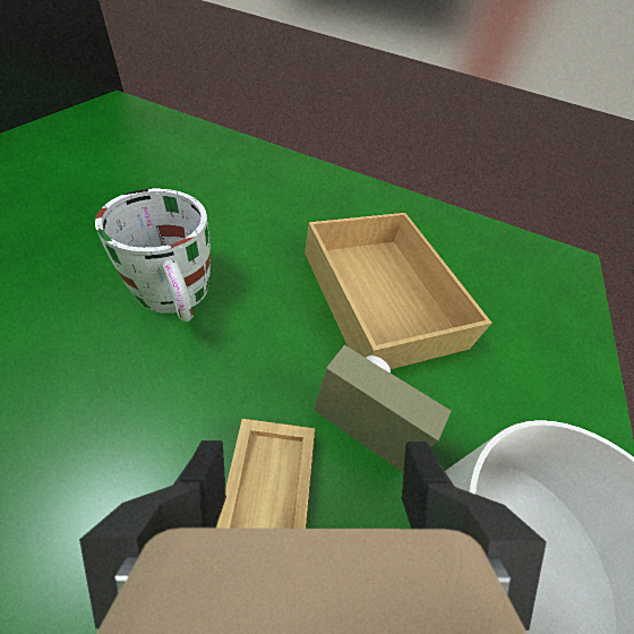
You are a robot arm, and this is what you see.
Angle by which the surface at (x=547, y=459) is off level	90°
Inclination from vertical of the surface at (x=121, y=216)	1°
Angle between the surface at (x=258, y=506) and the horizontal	0°
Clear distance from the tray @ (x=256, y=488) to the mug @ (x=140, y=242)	8 centimetres
